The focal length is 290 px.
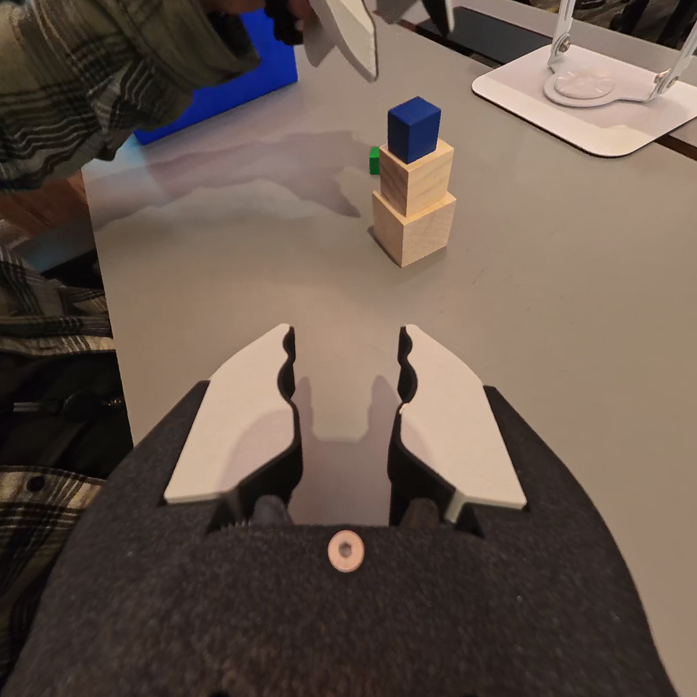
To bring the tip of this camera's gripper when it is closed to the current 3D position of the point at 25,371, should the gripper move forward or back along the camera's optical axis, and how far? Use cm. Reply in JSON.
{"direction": "forward", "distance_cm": 12.1}

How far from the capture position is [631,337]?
0.722 ft

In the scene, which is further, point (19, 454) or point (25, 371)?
point (25, 371)

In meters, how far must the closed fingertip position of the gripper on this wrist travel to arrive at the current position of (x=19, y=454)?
0.307

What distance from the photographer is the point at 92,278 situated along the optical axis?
468 millimetres

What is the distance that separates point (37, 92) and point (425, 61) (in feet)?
1.592

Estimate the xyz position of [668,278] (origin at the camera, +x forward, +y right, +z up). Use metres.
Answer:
(0.237, 0.259, 0.056)

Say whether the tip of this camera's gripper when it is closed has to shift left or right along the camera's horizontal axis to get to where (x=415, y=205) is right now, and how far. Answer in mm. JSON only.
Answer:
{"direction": "right", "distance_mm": 53}

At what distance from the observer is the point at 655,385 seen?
203 millimetres

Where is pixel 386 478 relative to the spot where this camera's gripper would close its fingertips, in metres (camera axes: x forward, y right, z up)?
(0.055, 0.025, -0.098)

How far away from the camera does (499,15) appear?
485 millimetres

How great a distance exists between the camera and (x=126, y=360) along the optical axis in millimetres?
270

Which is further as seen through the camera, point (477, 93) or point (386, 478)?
point (477, 93)

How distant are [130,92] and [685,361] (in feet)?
1.616

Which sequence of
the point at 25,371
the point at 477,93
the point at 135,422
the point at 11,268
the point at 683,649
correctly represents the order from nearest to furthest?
1. the point at 683,649
2. the point at 135,422
3. the point at 25,371
4. the point at 11,268
5. the point at 477,93

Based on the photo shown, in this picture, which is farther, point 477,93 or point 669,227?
point 477,93

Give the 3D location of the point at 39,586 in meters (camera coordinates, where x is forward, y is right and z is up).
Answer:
(0.256, -0.271, -0.209)

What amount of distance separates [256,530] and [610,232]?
0.359m

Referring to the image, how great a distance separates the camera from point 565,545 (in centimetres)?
5.4

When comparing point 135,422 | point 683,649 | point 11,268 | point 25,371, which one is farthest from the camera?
point 11,268

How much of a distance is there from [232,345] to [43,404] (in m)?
0.173

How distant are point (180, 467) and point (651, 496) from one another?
0.253 metres

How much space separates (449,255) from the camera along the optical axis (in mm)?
277

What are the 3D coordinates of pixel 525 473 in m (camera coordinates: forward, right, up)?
(0.066, 0.040, -0.028)

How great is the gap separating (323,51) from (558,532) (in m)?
0.285

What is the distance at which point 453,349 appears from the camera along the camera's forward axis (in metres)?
0.234

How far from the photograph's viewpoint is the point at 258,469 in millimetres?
66
